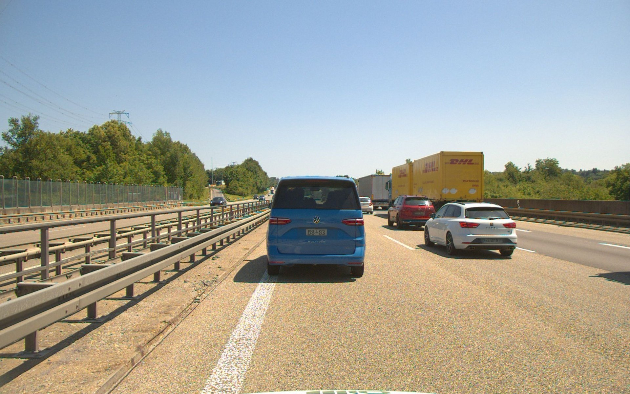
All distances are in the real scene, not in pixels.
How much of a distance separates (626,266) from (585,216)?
1867 cm

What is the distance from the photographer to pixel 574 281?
996 cm

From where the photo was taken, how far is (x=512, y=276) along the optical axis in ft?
34.5

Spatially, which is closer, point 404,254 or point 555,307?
point 555,307

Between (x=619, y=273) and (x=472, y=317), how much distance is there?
634 cm

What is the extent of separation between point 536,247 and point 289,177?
34.9 ft

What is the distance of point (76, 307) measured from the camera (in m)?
4.69

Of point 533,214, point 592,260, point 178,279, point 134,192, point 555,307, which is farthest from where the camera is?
point 134,192

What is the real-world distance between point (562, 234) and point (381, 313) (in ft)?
62.8

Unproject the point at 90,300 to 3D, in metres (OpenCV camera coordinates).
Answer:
(-2.19, 0.97, 5.05)

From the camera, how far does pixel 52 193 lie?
50374mm

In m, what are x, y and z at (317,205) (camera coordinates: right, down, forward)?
(-0.05, 0.21, 9.68)

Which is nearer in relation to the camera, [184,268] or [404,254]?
[184,268]

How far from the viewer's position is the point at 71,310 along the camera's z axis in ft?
15.2

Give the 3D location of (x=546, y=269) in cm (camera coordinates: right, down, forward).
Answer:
(503, 160, 1177)

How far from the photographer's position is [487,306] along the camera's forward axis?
752 centimetres

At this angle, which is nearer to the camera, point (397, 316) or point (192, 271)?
point (397, 316)

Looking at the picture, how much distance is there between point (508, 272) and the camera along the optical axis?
37.1ft

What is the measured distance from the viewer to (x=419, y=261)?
12848mm

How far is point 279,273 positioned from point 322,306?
8.87 ft

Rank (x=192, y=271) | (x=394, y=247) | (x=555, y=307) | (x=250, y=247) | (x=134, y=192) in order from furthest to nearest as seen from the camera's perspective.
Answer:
(x=134, y=192), (x=394, y=247), (x=250, y=247), (x=192, y=271), (x=555, y=307)

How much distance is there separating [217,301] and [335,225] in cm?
271

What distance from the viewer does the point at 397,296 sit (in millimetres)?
8174
